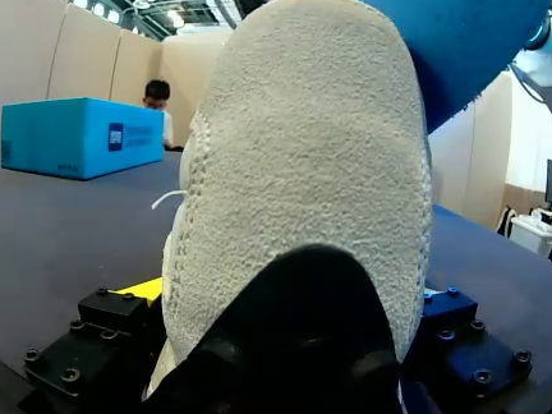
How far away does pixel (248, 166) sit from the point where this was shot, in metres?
approx. 0.067 metres
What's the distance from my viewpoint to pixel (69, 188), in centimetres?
approx. 32.2 centimetres
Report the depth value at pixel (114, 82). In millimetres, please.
approx. 2046 millimetres
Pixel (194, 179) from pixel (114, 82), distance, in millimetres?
approx. 2750 millimetres
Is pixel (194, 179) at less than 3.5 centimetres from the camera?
no
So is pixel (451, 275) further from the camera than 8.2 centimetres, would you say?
yes
